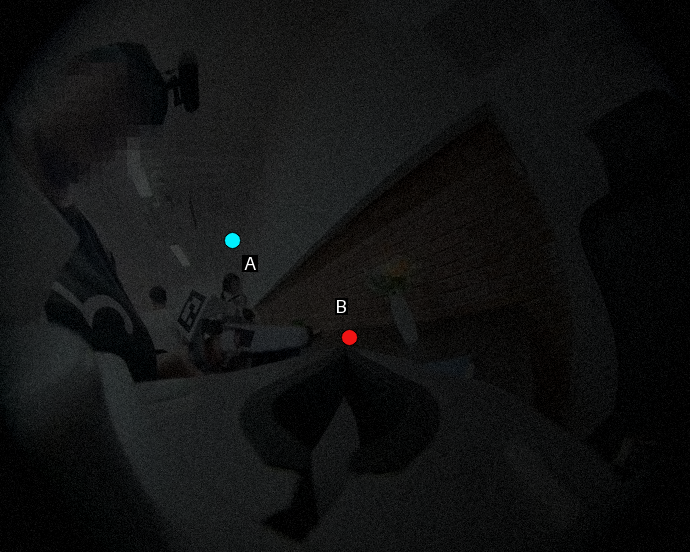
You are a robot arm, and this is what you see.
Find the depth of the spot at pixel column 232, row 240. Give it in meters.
3.55 m
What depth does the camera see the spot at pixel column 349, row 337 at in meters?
1.02 m
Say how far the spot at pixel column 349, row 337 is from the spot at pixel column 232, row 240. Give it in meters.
3.99 m
